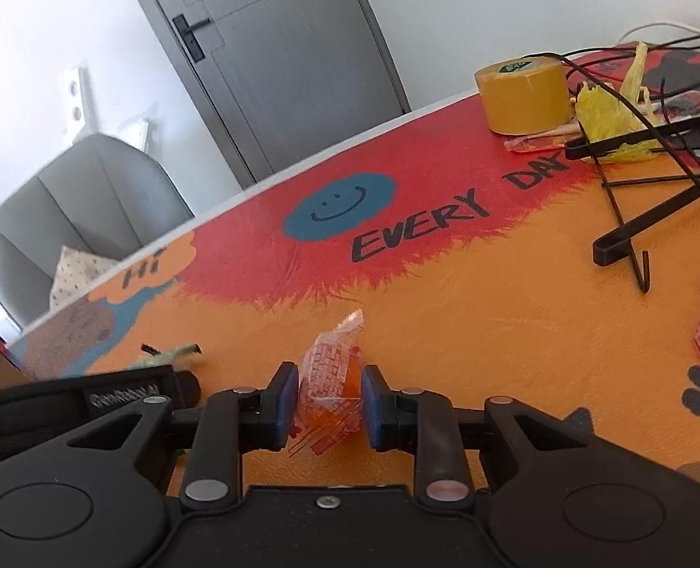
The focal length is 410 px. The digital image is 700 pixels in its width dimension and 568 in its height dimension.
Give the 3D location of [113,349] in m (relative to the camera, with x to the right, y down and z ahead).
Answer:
(-0.192, 0.055, 0.293)

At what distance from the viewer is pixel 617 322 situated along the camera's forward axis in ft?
0.500

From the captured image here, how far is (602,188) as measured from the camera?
0.718 feet

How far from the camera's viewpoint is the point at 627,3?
0.425 m

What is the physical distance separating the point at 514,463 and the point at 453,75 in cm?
140.8

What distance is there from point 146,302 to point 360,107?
168.4 cm

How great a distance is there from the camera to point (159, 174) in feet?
2.566

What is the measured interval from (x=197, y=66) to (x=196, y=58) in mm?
38

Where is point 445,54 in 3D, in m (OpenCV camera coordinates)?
(0.325, -0.754, 1.179)

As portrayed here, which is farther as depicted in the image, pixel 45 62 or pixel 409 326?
pixel 45 62

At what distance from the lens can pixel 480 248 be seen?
22.4 cm

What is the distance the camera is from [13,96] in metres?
1.239

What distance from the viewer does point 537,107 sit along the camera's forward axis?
0.279 metres

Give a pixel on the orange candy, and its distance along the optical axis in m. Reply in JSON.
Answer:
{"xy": [331, 390], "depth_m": 0.131}

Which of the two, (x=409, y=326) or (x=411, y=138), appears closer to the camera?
(x=409, y=326)

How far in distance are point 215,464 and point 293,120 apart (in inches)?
72.74

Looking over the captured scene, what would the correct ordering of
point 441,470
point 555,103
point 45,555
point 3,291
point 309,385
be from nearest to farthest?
point 45,555
point 441,470
point 309,385
point 555,103
point 3,291

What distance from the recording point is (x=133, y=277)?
386mm
